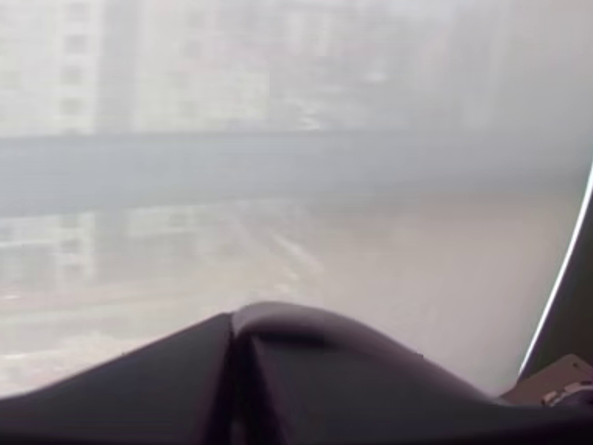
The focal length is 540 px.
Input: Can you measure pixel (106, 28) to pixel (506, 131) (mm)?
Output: The segment joining pixel (106, 28) and pixel (506, 131) has a length of 523mm.
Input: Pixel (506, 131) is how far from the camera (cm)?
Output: From the lens, pixel (506, 131) is about 67.4cm away.
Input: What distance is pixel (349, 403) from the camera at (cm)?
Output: Pixel (349, 403) appears at a camera distance of 5.7cm.
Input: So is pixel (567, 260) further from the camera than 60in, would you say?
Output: No
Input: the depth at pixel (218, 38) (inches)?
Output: The camera sees pixel (218, 38) at a depth of 16.8in.
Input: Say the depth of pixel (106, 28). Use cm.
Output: Pixel (106, 28) lies at roughly 37.6cm from the camera.
